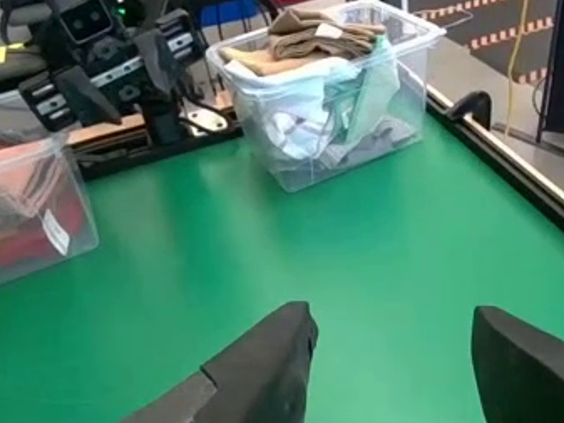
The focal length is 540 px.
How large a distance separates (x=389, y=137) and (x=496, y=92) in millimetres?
2183

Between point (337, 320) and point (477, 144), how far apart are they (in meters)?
0.325

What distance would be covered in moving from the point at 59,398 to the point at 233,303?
0.584ft

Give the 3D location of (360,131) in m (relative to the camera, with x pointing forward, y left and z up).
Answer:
(0.678, -0.101, 0.101)

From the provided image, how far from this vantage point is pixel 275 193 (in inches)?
27.52

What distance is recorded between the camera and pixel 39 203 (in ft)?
2.044

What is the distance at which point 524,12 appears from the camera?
3.148 meters

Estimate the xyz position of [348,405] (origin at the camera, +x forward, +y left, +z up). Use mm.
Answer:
(434, -56, -160)

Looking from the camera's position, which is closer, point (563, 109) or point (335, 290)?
point (335, 290)

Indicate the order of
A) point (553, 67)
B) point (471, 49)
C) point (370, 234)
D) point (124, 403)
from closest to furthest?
1. point (124, 403)
2. point (370, 234)
3. point (553, 67)
4. point (471, 49)

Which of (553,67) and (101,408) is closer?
(101,408)

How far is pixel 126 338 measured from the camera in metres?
0.547

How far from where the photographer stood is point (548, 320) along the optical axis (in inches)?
18.04

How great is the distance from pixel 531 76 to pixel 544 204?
8.041ft

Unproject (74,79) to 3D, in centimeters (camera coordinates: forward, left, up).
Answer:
(54.9, 19.8, 12.7)

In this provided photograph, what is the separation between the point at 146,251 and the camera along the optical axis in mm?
655

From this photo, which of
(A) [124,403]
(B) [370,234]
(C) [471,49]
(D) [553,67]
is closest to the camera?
(A) [124,403]

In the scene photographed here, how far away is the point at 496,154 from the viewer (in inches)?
25.79

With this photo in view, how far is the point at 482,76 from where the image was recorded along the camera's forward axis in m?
2.791

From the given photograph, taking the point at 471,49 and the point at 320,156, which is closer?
the point at 320,156

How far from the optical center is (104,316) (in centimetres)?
58.0

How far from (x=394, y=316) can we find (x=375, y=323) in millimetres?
19

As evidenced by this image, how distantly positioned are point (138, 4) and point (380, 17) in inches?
12.30
